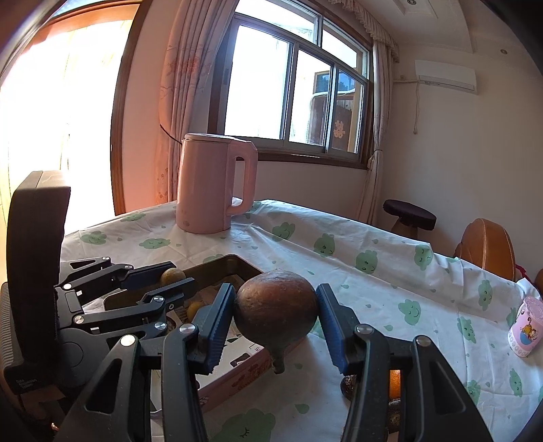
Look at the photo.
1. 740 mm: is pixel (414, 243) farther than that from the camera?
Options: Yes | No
No
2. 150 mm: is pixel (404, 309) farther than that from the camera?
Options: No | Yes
Yes
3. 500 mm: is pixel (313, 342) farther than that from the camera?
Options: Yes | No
No
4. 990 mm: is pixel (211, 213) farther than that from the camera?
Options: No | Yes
No
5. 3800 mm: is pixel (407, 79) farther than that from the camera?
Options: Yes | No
No
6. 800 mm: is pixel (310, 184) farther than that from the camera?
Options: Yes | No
Yes
